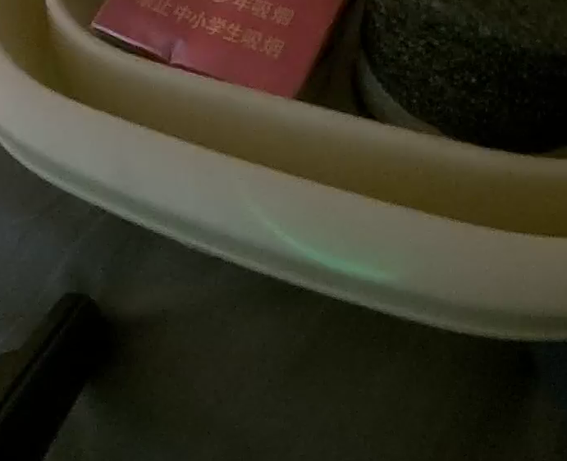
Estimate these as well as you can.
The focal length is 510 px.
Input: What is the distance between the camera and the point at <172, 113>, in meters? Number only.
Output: 0.090
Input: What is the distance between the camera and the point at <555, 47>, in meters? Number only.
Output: 0.072
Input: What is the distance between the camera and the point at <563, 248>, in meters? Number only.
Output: 0.060
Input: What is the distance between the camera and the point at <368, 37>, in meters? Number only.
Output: 0.097
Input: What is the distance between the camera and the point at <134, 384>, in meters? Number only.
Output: 0.103
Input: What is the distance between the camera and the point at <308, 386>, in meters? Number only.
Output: 0.102
